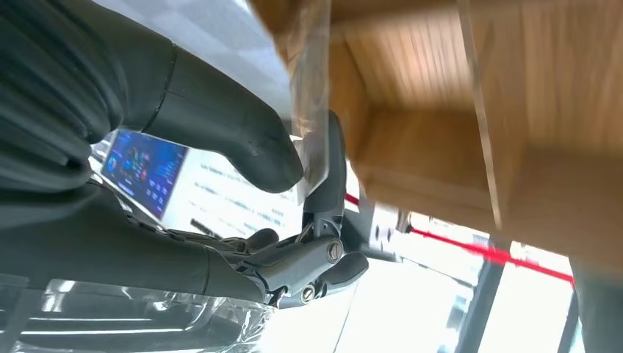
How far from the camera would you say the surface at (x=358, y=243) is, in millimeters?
In camera coordinates, the surface at (x=358, y=243) has a depth of 1226 mm.
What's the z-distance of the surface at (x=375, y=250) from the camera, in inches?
The camera is separated from the surface at (x=375, y=250) by 49.8 in.
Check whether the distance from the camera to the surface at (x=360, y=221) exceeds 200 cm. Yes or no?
no
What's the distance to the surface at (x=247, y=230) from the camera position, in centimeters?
Seen from the camera, the surface at (x=247, y=230) lies at a depth of 374.4 cm.
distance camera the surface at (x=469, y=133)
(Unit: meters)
The z-distance from the camera to the surface at (x=469, y=133) is 0.218 m.
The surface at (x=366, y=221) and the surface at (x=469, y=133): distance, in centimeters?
Measured point to point, the surface at (x=366, y=221) and the surface at (x=469, y=133) are 108.0 cm apart.
